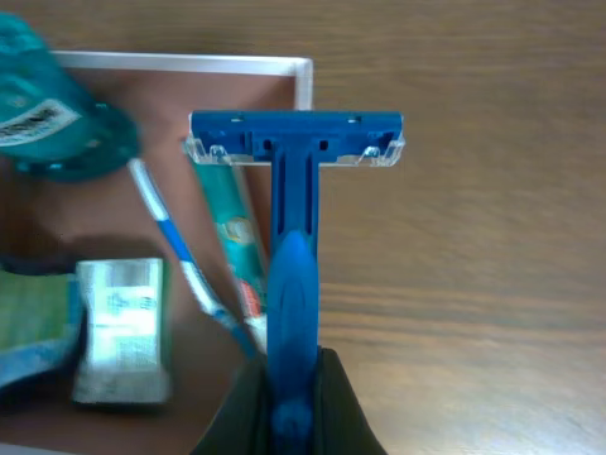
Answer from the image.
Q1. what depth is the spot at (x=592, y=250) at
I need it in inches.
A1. 10.5

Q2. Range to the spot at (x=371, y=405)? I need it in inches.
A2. 10.1

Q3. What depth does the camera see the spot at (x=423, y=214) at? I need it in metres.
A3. 0.272

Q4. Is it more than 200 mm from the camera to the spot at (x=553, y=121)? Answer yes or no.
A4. Yes

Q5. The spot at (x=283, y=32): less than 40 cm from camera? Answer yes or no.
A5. Yes

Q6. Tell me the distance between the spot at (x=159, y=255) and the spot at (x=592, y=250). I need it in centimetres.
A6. 27.7

